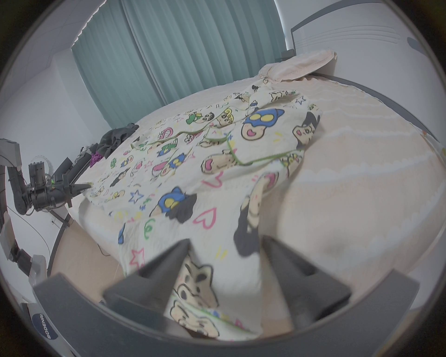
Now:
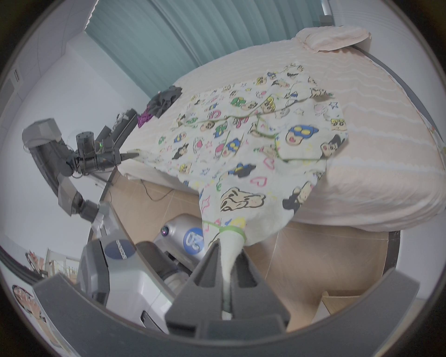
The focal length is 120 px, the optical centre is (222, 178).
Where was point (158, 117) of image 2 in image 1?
[107, 156]
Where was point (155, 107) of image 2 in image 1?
[104, 145]
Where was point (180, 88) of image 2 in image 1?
[137, 126]
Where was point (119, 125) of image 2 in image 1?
[81, 159]
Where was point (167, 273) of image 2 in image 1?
out of view
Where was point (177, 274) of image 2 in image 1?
out of view
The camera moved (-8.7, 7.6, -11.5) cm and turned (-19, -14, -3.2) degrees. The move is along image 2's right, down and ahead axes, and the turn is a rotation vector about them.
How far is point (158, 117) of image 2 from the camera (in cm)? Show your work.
Match in image 1: (107, 156)
Lens distortion: too large to triangulate
Depth by eye: about 70.3 cm
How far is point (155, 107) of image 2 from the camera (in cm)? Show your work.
Match in image 1: (104, 145)
Lens distortion: too large to triangulate
Depth by eye: about 67.4 cm
